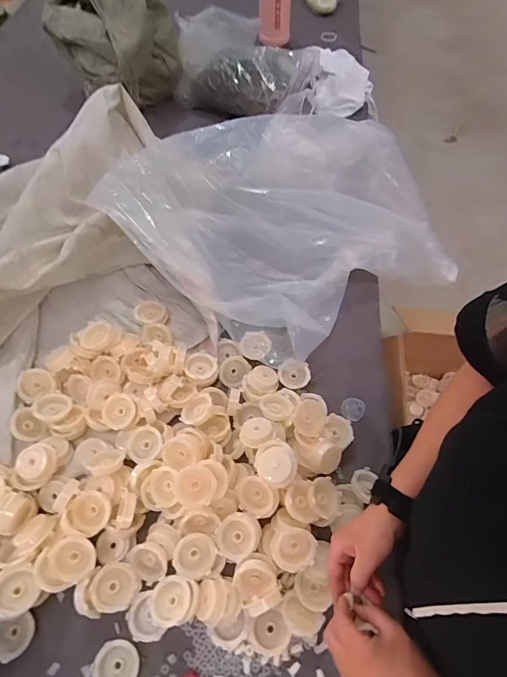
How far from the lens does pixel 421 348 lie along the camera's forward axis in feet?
4.340

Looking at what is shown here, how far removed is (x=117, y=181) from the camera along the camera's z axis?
2.280 feet

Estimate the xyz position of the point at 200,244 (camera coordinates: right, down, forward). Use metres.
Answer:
(-0.100, -0.177, 0.713)

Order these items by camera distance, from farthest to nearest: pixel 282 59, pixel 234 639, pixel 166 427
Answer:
pixel 282 59 → pixel 166 427 → pixel 234 639

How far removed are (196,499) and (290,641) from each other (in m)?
0.218

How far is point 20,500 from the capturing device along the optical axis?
0.503m

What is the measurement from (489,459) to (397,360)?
2.626 ft

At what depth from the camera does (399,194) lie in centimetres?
84.6

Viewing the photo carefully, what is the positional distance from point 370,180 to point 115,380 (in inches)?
26.51

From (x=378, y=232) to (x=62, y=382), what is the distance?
2.184 feet

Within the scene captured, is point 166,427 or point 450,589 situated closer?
point 450,589

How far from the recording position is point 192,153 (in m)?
0.724

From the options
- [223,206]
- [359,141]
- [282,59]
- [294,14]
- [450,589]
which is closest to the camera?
[450,589]

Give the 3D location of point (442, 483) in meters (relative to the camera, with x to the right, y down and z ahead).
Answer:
(0.193, 0.148, 0.360)

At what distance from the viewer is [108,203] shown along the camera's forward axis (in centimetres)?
64.6

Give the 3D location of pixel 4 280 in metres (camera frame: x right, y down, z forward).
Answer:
(-0.382, -0.088, 0.586)

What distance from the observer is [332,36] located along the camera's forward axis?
4.524 feet

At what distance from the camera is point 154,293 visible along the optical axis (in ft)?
2.413

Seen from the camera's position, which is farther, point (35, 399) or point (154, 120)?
point (154, 120)

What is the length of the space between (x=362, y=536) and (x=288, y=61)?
1.094 metres

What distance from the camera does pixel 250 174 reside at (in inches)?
29.09

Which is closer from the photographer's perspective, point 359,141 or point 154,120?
point 359,141

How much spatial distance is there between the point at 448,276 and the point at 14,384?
872 mm
